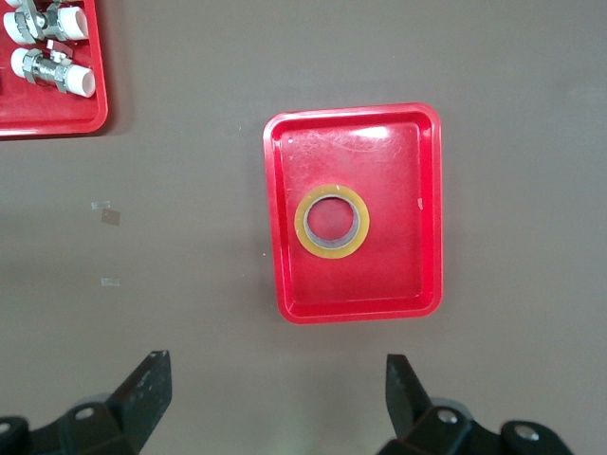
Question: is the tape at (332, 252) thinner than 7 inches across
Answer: yes

